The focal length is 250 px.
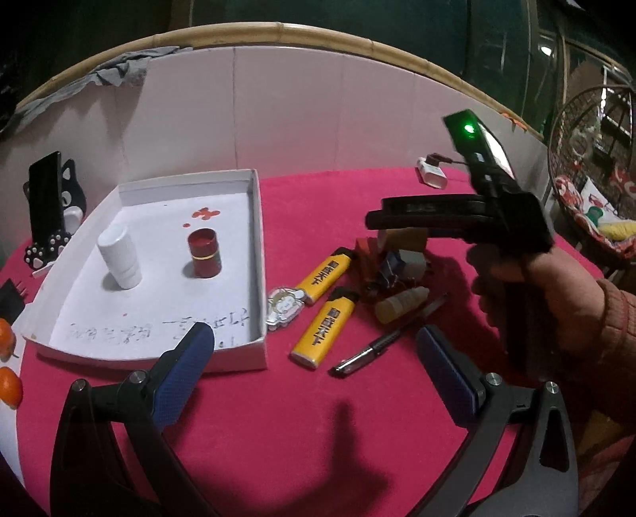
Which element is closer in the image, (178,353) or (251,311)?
(178,353)

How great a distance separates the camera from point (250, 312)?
0.202 meters

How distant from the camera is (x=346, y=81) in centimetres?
36.7

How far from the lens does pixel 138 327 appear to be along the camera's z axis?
6.69 inches

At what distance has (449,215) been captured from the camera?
144 mm

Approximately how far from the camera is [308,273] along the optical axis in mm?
246

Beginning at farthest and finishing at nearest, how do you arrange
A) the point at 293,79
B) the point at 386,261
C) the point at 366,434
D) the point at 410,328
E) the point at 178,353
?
the point at 293,79 → the point at 386,261 → the point at 410,328 → the point at 366,434 → the point at 178,353

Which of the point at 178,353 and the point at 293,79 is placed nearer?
the point at 178,353

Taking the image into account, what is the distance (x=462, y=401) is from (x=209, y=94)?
0.438 meters

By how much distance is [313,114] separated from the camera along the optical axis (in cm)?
38.7

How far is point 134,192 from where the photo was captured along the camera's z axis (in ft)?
1.039

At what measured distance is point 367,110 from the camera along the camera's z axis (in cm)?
42.2

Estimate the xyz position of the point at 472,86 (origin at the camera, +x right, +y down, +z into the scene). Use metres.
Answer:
(0.574, -0.635, 0.581)

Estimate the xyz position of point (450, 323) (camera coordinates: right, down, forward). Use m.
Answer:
(0.129, 0.060, 0.205)

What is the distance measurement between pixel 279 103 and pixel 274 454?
45.2 centimetres

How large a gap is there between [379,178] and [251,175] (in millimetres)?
257

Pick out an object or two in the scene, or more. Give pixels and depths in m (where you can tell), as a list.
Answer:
- white box [258, 239]: 0.232 m
- charm [284, 308]: 0.194 m
- pen [374, 352]: 0.175 m
- cat stand [77, 187]
- white cylinder [119, 255]: 0.173 m

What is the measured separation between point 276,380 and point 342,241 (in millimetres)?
182
